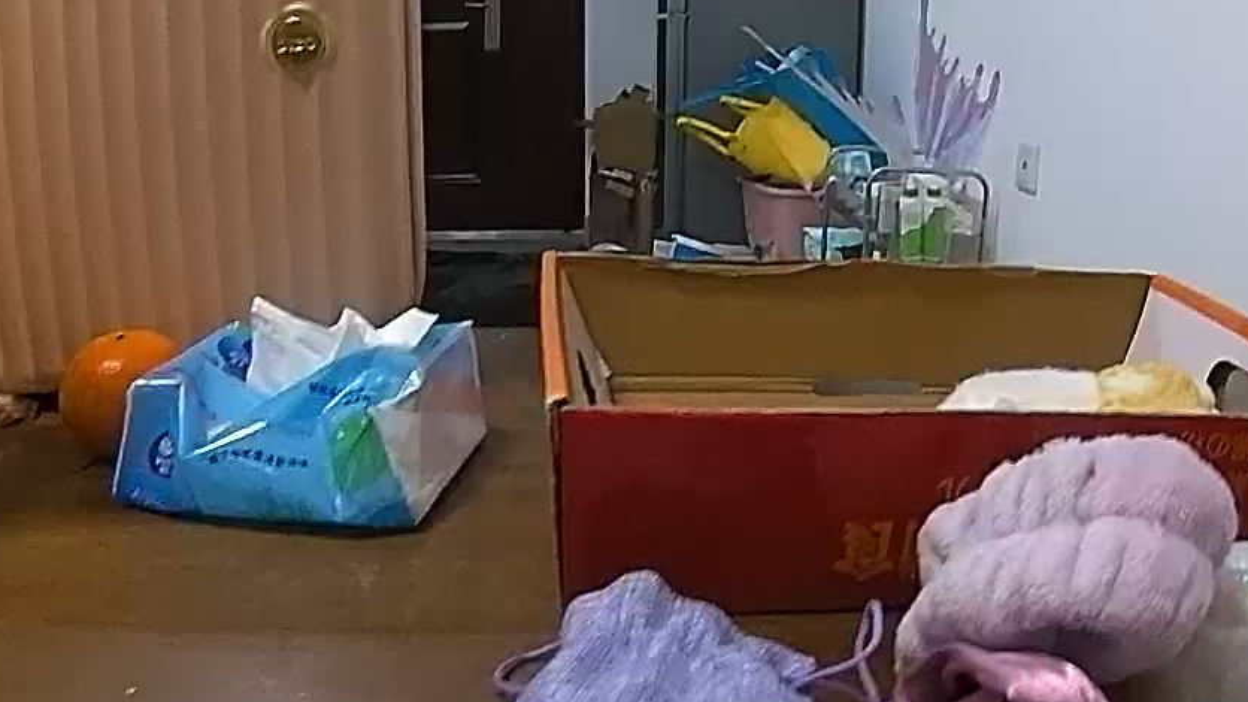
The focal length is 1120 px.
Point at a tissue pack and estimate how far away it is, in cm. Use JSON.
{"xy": [308, 436], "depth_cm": 40.2}
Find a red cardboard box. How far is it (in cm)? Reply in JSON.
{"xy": [696, 481], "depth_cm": 32.9}
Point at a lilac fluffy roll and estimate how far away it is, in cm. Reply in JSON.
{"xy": [1069, 556], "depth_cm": 23.8}
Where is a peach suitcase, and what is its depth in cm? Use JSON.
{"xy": [158, 153], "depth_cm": 48.4}
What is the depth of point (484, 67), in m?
4.516
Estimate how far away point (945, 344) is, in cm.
54.3
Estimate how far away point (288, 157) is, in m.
0.490
